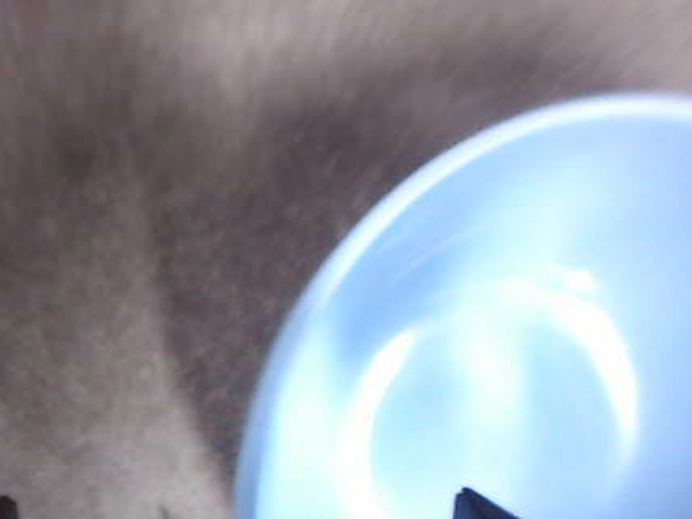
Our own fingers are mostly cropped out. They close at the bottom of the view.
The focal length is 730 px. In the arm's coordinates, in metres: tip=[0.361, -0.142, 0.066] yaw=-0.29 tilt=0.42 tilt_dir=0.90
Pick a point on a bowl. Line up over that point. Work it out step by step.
Bowl: pixel (518, 369)
Where the gripper would land: (244, 513)
Offset right in the image ≈ 0.067 m
Offset up in the image ≈ 0.023 m
Image right, in the arm's axes = (cos(yaw), sin(yaw)) = (cos(-0.29), sin(-0.29)) = (0.958, -0.286)
Image up, in the arm's axes = (-sin(yaw), cos(yaw)) = (0.286, 0.958)
Move = offset right · image right + offset up · image up = 0.067 · (0.958, -0.286) + 0.023 · (0.286, 0.958) = (0.071, 0.003) m
New position = tip + move = (0.361, -0.142) + (0.071, 0.003) = (0.432, -0.139) m
Length of the move = √(0.071² + 0.003²) = 0.071 m
Lined up to begin with (within 0.02 m)? 0.071 ≥ 0.02, so no
